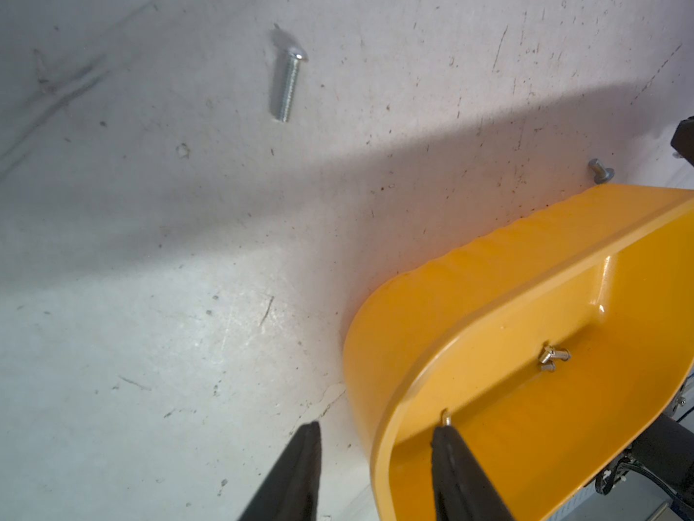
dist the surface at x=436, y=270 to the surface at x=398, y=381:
65 mm
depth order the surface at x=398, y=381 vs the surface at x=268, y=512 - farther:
The surface at x=398, y=381
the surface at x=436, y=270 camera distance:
162 mm
